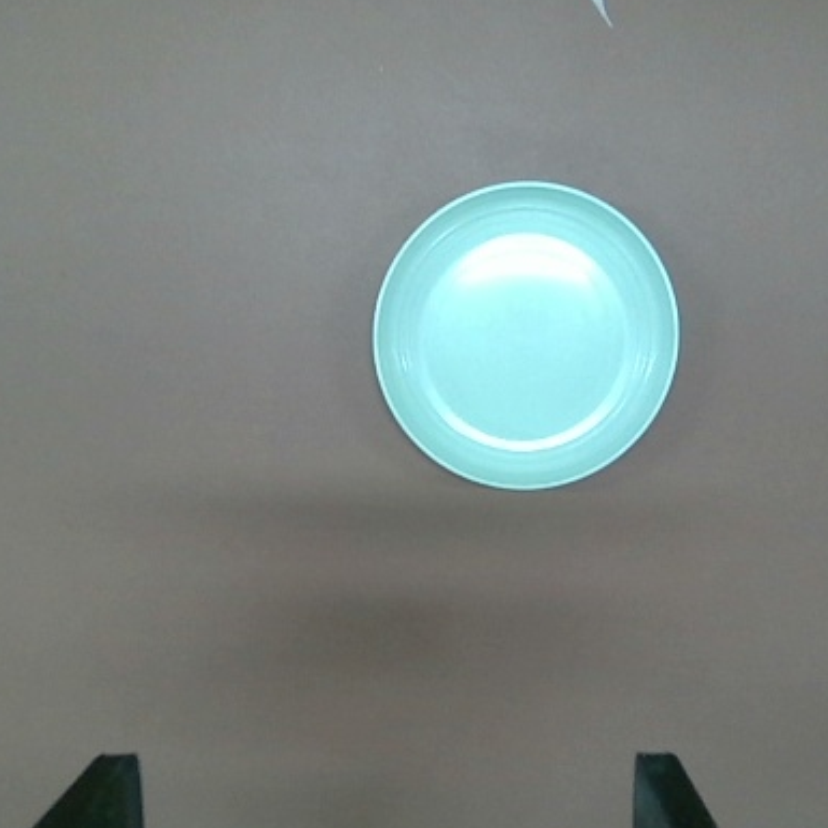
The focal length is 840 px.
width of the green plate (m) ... 0.20
